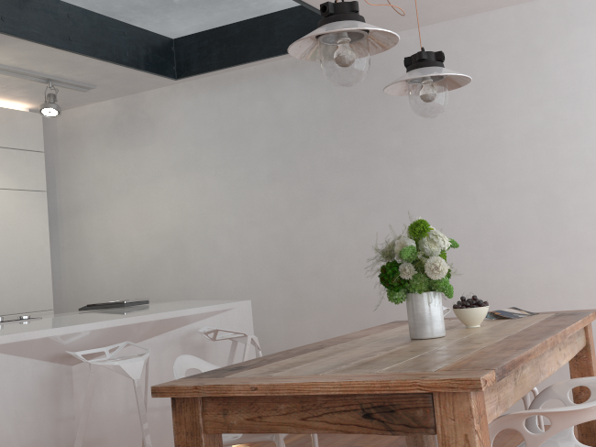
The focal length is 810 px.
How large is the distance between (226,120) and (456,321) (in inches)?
111

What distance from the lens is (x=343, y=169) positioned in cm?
542

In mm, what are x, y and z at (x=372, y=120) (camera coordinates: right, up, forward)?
(492, 679, 5321)

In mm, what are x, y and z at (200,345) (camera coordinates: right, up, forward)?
(-558, -698, 4701)

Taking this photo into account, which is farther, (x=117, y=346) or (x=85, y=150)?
(x=85, y=150)

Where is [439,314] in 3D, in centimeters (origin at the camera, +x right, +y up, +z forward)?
(51, -33, 297)

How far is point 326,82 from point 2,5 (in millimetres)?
2110

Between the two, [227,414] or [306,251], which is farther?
[306,251]

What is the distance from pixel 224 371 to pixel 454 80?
166cm

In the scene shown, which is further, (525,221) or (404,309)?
(404,309)

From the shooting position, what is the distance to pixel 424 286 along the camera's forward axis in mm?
2952

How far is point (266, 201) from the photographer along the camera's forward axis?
18.7 ft

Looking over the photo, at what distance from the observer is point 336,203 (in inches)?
214

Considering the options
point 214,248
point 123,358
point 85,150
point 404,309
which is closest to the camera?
point 123,358

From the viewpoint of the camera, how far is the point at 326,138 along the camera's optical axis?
5.48 m

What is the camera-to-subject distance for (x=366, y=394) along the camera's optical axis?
2098mm

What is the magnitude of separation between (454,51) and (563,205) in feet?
3.85

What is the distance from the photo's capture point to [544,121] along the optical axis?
4800mm

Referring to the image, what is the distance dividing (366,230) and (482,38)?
1.43 meters

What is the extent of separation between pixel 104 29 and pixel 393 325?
9.39ft

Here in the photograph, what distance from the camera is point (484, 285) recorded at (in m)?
4.97

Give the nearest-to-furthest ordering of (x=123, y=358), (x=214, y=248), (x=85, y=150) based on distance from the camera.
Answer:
(x=123, y=358), (x=214, y=248), (x=85, y=150)

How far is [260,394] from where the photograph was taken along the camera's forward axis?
2189 millimetres
